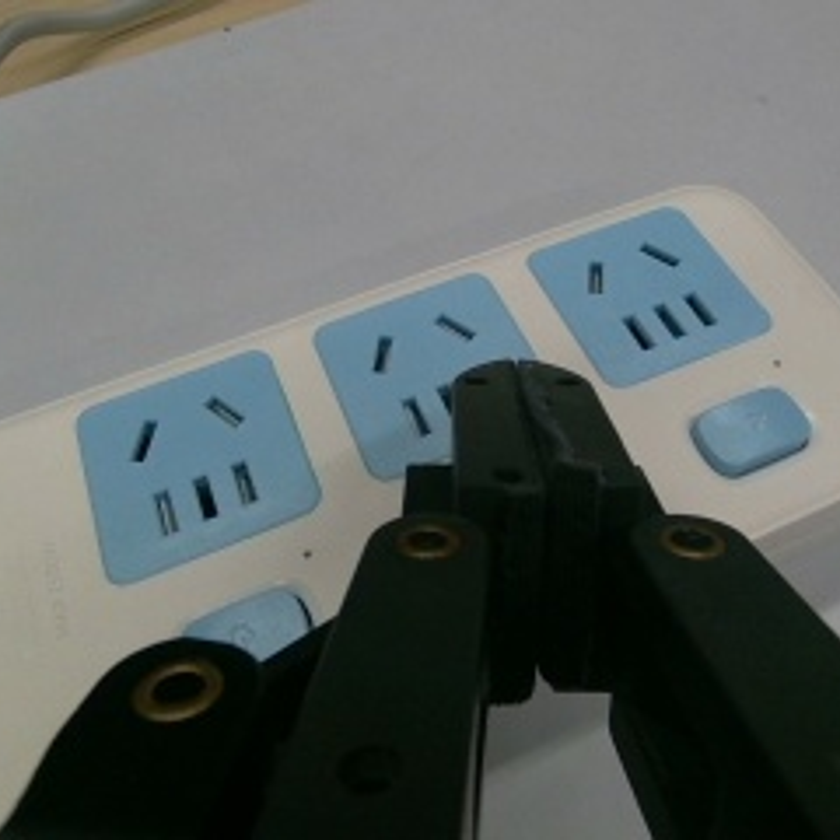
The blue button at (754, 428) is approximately 1 centimetre in width.
